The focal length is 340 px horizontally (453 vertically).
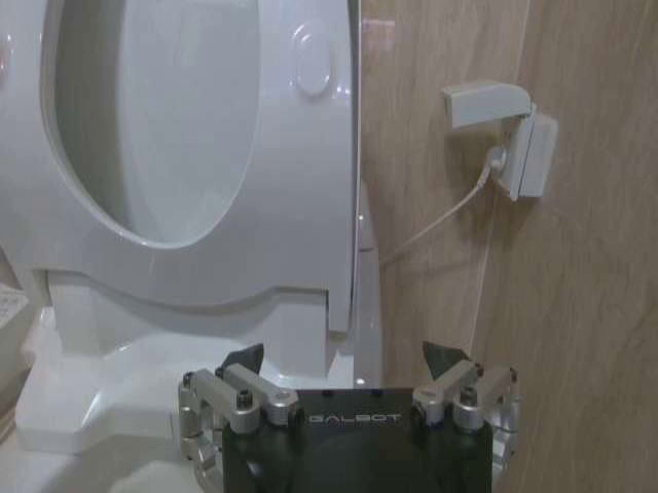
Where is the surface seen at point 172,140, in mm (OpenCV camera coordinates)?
(-163, -85, 336)

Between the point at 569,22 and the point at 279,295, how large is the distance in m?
0.49

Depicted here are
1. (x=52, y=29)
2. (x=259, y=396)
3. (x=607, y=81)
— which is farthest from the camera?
(x=607, y=81)

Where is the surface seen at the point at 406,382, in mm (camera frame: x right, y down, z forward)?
(172, 229, 769)

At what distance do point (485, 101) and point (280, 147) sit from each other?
0.36 meters

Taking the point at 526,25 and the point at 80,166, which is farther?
the point at 526,25

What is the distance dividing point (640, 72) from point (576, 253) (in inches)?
6.69

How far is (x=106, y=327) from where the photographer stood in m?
0.36

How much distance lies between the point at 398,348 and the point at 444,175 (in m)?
0.32

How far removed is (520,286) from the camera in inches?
22.45

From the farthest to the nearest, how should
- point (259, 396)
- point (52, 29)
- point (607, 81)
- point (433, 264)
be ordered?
point (433, 264), point (607, 81), point (52, 29), point (259, 396)

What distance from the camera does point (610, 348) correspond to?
377 millimetres

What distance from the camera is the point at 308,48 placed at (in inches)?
10.42

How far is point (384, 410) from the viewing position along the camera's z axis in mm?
123

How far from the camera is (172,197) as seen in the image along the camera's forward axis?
344mm

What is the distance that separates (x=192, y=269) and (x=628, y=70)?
19.43 inches

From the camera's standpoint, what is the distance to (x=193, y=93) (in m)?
0.32

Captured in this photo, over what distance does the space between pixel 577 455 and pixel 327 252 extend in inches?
15.39

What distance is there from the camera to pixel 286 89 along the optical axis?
0.878ft

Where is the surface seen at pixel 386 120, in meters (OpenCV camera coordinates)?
(0.104, -0.190, 0.642)

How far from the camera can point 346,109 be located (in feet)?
0.88

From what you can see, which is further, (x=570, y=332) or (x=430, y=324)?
(x=430, y=324)

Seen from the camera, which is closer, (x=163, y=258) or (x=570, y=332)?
(x=163, y=258)
